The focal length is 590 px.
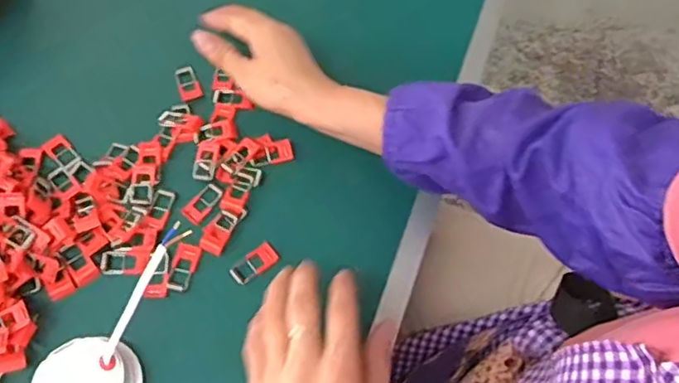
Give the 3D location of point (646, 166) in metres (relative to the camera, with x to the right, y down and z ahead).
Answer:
(0.165, -0.014, 0.319)

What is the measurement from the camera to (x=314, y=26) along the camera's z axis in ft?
3.258

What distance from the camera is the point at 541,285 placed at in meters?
0.559

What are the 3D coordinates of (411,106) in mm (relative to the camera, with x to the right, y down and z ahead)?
(54, -63, 439)

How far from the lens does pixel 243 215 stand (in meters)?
0.486

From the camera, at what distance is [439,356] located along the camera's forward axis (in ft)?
1.841

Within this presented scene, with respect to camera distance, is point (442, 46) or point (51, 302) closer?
point (51, 302)

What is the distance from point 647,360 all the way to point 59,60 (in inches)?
36.14

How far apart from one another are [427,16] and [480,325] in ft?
1.775

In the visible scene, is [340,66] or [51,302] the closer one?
[51,302]

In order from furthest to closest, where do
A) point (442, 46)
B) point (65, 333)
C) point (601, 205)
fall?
point (442, 46), point (65, 333), point (601, 205)

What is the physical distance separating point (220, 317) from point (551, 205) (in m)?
0.258

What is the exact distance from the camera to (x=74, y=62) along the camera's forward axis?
92.9cm

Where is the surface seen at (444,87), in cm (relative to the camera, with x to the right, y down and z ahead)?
(7.7, -7.6, 43.5)

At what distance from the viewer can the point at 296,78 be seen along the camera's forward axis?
48.5 centimetres

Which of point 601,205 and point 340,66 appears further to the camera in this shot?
point 340,66

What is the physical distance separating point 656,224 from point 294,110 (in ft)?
0.918

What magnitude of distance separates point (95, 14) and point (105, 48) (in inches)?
2.14

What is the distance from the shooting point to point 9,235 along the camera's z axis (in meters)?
0.445

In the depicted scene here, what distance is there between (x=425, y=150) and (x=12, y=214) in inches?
12.48

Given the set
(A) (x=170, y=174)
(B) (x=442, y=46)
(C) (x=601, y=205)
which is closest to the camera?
(C) (x=601, y=205)

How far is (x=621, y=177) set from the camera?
31.9 cm

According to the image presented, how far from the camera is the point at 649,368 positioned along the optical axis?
10.19 inches
